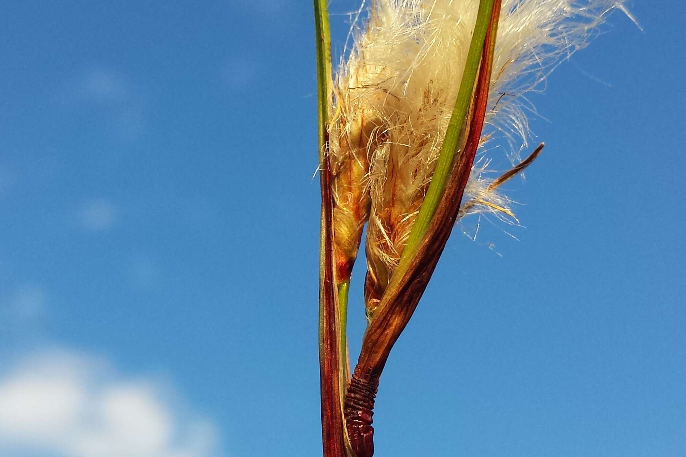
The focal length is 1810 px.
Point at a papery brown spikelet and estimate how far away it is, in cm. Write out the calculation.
Position in the image: (350, 175)
Edges: (345, 283), (355, 93)
Apparent size = sqrt((355 - 345)**2 + (283 - 93)**2) = 190 px
Real size ~ 1.4 cm
Depth = focal length * real size / apparent size = 1810 * 1.4 / 190 = 13.3 cm
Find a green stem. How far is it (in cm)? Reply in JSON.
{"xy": [477, 32], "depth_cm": 13.0}
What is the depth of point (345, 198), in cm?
13.6
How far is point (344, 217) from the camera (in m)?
0.135
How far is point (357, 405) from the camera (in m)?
0.126
